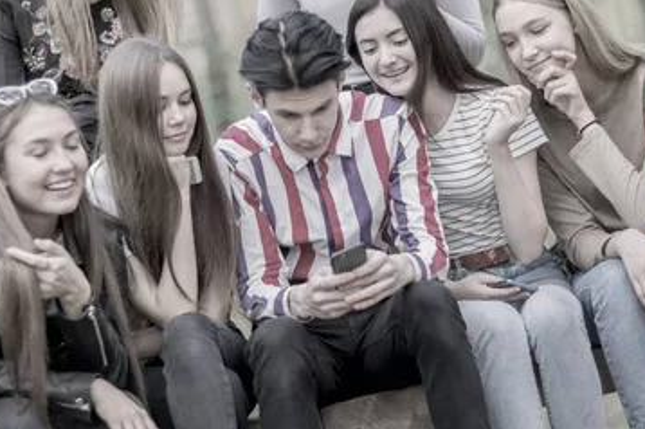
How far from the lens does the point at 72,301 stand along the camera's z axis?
2628 mm

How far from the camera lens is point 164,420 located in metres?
2.79

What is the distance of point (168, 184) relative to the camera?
289 centimetres

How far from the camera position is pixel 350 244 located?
290 cm

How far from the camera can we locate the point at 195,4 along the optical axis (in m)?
7.25

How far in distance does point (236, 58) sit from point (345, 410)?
15.3ft

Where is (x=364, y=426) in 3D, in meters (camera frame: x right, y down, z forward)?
(0.09, 0.46, 2.81)

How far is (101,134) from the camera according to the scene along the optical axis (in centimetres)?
296

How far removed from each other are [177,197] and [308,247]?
0.32 metres

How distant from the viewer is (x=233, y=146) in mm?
2962

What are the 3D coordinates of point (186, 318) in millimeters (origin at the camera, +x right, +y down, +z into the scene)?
(-285, 217, 2708)

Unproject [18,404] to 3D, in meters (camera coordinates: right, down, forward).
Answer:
(-0.61, 0.38, 2.58)

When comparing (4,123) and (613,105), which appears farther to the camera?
(613,105)

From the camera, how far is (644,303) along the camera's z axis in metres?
2.83

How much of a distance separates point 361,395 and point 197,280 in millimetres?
450

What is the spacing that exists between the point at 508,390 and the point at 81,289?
0.90m

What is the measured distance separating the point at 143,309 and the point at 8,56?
78 cm

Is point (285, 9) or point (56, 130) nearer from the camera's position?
point (56, 130)

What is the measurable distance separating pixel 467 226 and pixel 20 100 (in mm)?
1072

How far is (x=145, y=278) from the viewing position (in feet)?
9.50
